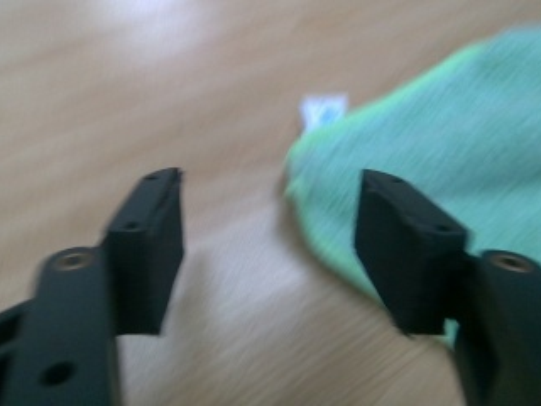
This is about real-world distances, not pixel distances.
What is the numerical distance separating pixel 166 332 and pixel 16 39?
163 mm

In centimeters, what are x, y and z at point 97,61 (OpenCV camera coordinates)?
(-8.3, -6.8, 17.1)

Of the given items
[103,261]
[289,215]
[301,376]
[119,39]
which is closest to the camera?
[103,261]

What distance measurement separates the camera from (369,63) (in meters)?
0.182

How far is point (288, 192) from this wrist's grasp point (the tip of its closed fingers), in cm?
3.6

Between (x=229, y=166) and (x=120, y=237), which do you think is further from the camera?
(x=229, y=166)

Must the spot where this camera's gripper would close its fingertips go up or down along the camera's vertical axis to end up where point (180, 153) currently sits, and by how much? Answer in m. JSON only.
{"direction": "up", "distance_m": 0.023}

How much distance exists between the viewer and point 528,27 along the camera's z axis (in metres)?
0.201

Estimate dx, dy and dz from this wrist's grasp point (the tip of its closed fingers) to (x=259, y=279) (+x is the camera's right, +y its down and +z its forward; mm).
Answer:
(-7, 25, 20)

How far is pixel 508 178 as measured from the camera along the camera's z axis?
124 millimetres

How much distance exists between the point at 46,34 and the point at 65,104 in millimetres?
48

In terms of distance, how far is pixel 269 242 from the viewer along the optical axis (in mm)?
138

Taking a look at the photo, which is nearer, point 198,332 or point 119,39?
point 198,332

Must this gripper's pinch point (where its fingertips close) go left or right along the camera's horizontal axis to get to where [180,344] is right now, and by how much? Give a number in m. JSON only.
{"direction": "left", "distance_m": 0.033}

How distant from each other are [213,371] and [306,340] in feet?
0.106

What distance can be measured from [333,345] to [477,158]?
7.7 cm

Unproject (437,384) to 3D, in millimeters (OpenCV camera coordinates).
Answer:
(54, 59, 121)

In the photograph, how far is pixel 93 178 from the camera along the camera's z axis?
0.144 metres

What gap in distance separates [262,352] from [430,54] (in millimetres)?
162

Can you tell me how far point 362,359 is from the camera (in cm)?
12.3

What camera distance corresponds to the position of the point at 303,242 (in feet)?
0.456

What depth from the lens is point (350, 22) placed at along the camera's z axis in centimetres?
19.4

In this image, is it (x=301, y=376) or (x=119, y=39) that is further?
(x=119, y=39)

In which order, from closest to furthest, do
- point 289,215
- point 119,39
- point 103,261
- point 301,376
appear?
point 103,261 → point 301,376 → point 289,215 → point 119,39

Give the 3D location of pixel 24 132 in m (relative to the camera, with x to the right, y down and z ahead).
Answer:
(-0.106, -0.030, 0.151)

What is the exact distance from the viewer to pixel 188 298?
0.415ft
